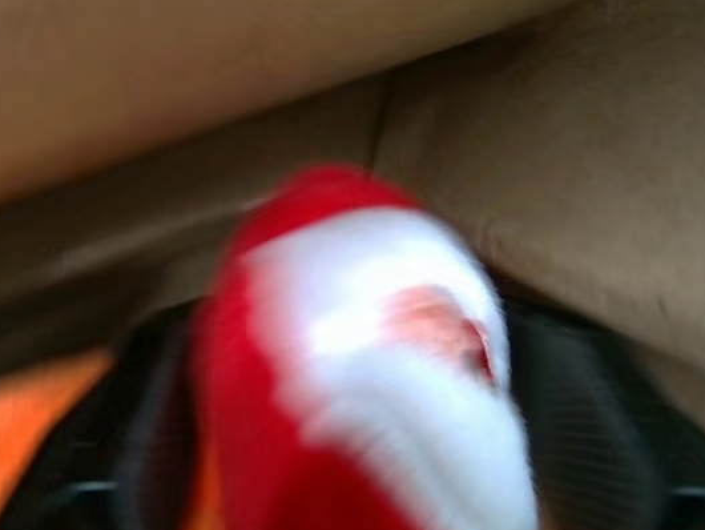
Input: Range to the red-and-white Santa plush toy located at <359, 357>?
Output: 6.0 cm from the camera.
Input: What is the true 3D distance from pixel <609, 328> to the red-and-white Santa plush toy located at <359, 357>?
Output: Somewhere around 4.0 cm.
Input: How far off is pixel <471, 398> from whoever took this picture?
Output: It's roughly 6.2 cm from the lens.
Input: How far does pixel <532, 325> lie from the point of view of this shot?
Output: Somewhere near 7.7 cm.
